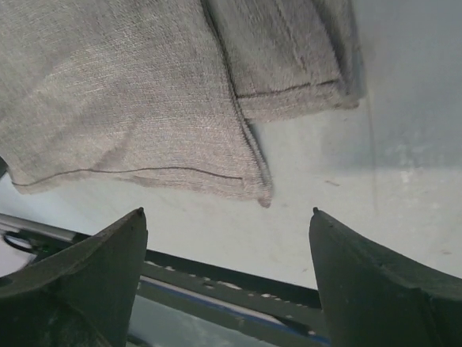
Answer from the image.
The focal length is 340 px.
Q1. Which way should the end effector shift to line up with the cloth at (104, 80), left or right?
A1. Left

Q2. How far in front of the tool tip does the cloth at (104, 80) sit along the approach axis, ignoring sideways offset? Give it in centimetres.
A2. 7 cm

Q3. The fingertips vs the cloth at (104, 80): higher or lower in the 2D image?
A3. Lower

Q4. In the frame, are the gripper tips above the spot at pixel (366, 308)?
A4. Yes

